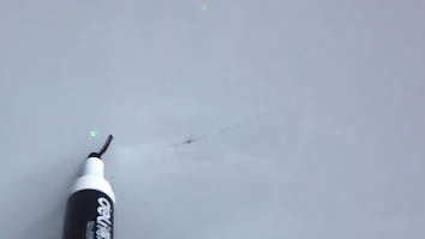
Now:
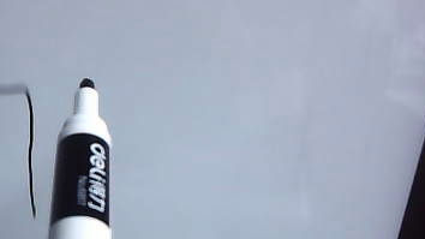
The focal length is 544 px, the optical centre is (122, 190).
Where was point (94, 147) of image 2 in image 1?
moved
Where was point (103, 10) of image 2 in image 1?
out of view
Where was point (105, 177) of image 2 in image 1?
moved
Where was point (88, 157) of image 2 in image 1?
moved
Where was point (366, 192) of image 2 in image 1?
out of view
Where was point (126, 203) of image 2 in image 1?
out of view
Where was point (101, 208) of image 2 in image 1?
moved
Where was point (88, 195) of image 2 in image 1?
moved
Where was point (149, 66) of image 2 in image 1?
out of view
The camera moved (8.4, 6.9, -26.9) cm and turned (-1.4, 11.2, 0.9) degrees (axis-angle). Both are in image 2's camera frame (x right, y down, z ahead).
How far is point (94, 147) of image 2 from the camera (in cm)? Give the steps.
Match in image 1: it moved, so can't triangulate
Depth: about 13.9 cm
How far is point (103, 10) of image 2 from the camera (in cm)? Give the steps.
Match in image 1: out of view, so can't triangulate
Depth: about 40.0 cm
